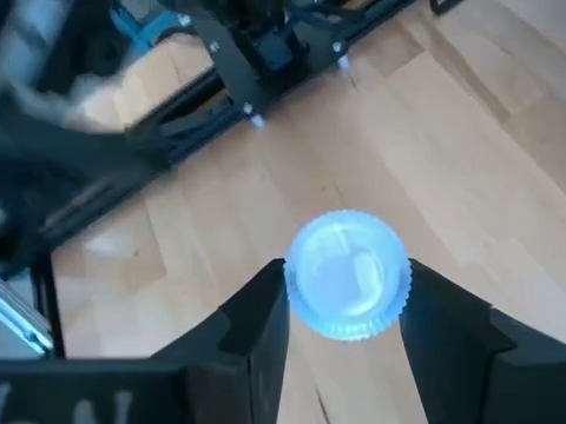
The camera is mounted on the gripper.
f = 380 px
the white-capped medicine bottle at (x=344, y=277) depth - 87 millimeters
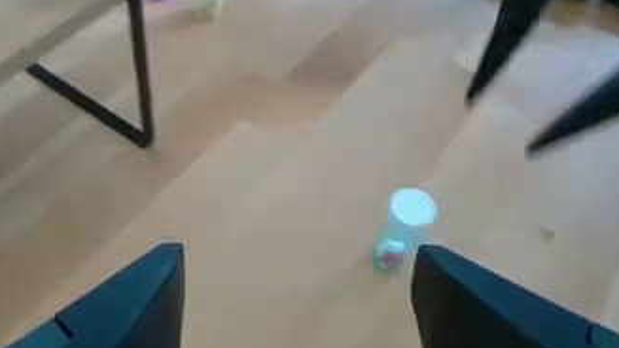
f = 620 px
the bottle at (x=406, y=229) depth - 367 millimeters
